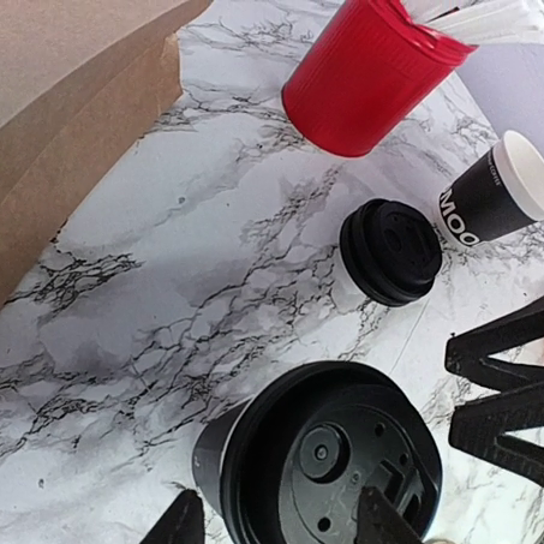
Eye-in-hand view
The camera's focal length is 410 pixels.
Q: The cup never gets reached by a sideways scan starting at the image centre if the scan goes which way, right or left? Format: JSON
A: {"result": "left"}
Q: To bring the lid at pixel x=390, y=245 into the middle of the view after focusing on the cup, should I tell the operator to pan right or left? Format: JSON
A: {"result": "left"}
